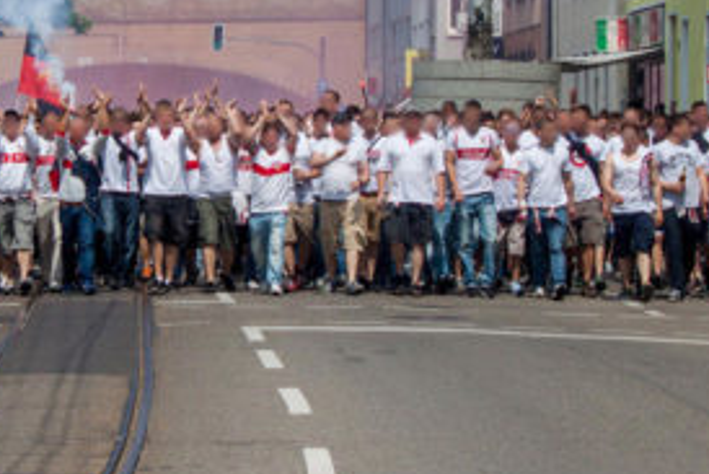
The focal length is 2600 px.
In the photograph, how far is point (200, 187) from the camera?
26656 millimetres

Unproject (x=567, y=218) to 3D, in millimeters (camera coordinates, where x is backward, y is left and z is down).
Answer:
(-26303, -2146, -183)

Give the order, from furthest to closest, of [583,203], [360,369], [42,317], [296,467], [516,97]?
1. [516,97]
2. [583,203]
3. [42,317]
4. [360,369]
5. [296,467]

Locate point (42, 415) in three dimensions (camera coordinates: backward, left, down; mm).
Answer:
(-14537, 1745, 1000)

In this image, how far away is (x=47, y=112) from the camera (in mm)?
27024

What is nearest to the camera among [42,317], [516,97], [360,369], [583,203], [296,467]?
[296,467]

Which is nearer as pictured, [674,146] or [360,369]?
[360,369]

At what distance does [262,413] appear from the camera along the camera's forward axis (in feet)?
46.7

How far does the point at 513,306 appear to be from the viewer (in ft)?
81.1

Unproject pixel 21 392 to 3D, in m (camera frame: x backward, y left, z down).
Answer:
(-15.89, 2.04, 0.95)

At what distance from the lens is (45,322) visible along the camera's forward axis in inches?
856

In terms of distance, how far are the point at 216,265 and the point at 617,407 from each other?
43.2 ft

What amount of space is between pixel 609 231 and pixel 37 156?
19.5 feet

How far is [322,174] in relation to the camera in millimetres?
26814

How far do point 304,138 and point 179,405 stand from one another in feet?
40.4

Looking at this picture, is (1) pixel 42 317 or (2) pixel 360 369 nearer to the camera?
(2) pixel 360 369

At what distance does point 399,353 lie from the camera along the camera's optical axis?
18.5 metres

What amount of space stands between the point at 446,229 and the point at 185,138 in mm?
2826

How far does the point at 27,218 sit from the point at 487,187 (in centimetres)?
463

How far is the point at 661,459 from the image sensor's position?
12293 mm

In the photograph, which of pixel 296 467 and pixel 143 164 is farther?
pixel 143 164

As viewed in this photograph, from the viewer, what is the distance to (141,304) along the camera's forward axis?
23.9 m

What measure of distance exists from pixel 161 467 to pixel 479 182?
14.4 m
